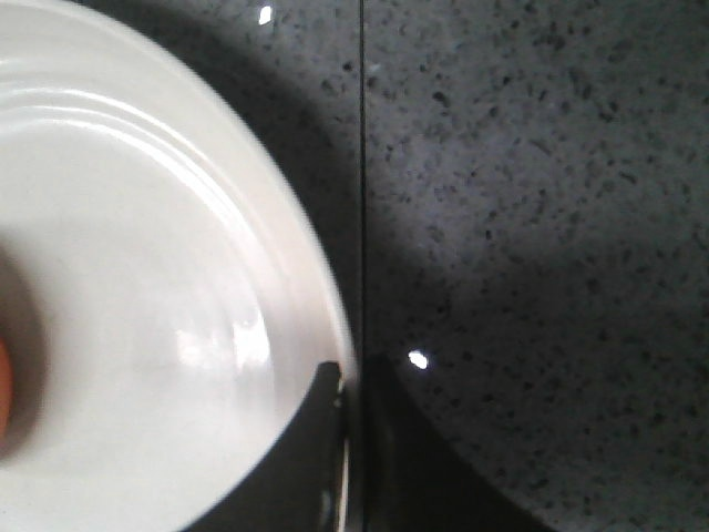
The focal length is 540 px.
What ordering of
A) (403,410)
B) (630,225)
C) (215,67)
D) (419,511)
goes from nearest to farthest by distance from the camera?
(419,511), (403,410), (630,225), (215,67)

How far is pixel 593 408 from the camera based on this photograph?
0.13m

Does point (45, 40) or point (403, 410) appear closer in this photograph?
point (403, 410)

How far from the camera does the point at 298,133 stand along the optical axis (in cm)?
13.8

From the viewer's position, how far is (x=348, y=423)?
0.340 ft

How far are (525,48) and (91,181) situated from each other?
113mm

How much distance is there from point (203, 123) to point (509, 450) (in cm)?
10.7

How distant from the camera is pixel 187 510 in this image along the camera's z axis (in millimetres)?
147

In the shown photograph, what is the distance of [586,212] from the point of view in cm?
12.4

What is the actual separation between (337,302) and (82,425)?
0.09 metres

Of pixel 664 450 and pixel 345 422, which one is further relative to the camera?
pixel 664 450

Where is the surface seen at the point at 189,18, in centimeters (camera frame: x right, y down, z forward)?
(-4.2, -6.1, 14.3)

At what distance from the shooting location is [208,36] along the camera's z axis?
14.2 centimetres

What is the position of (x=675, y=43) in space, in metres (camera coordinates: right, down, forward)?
(0.069, -0.045, 0.117)

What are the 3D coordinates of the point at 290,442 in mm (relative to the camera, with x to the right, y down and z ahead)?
(-9, 28, 81)

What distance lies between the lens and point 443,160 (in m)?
0.13

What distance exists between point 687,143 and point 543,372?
0.194 feet

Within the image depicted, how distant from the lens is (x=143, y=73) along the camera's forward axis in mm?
129

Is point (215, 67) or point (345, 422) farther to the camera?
point (215, 67)

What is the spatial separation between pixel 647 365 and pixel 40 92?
16.2 centimetres

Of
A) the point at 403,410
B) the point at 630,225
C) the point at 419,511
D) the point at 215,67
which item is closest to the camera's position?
the point at 419,511

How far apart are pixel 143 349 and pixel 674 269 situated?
0.428ft

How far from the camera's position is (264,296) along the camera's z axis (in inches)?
5.35
